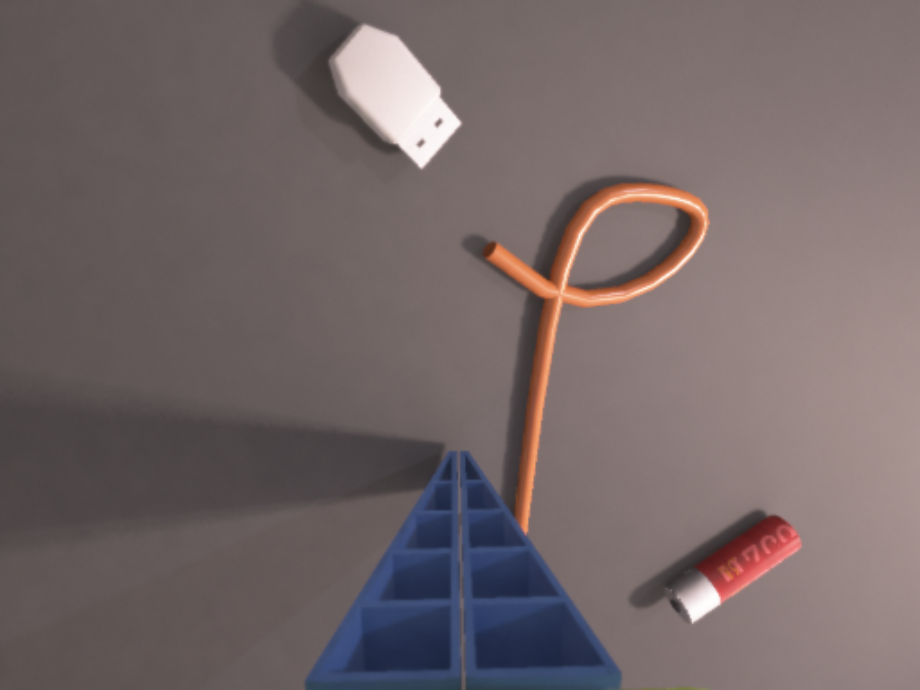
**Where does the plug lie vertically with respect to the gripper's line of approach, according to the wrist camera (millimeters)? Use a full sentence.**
Relative to where the jaws point in the wrist view, the plug is 109 millimetres up.

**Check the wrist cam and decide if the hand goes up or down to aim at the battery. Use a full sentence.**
From the wrist cam's viewpoint, getting the tool on the battery means going down.

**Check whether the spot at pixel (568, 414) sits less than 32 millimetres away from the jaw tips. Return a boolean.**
False

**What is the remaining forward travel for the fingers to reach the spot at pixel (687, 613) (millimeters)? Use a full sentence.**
Counting only the direction the gripper points, the spot at pixel (687, 613) is ahead of the jaw tips by 45 millimetres.

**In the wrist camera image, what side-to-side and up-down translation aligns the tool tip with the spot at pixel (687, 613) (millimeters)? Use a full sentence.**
Along its own axes, the gripper should go toward the spot at pixel (687, 613) by 102 millimetres right and 97 millimetres down.

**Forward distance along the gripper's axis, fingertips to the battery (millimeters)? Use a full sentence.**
Counting only the direction the gripper points, the battery is ahead of the jaw tips by 55 millimetres.

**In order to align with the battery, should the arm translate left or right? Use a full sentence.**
Relative to the gripper, the battery is on the right.

